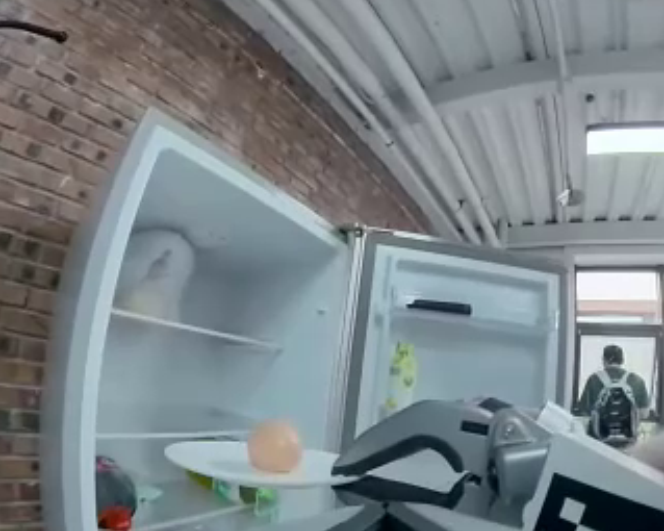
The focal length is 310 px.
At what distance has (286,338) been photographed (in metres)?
0.75

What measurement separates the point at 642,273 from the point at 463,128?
263.5 cm

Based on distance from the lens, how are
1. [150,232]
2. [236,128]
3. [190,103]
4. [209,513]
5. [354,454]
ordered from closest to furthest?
[354,454]
[209,513]
[150,232]
[190,103]
[236,128]

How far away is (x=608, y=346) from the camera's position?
2.40 m

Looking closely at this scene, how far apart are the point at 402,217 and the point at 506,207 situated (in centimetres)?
136.5

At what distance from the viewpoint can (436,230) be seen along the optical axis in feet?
9.54

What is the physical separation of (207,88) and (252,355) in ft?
3.36

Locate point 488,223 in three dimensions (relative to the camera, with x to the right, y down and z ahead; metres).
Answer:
(1.347, -0.420, 2.608)

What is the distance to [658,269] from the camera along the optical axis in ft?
7.91

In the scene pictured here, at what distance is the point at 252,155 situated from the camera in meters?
1.34

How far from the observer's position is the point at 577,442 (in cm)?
8.5

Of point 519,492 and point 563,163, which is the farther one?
point 563,163

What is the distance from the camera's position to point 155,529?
410 mm

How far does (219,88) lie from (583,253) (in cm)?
340.2

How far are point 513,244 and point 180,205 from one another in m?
3.38

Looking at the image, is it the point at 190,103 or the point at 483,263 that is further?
the point at 190,103

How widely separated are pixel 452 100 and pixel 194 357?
6.235 feet

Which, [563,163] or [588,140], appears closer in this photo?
[588,140]

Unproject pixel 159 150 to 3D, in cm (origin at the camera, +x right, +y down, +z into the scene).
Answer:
(-24.5, -16.9, 44.4)

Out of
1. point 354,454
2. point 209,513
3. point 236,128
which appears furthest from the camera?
point 236,128

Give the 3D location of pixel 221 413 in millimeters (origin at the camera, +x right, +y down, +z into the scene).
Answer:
(-324, 395, 811)

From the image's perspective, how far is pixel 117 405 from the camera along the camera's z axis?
66.5 cm

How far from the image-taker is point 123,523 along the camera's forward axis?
1.116ft
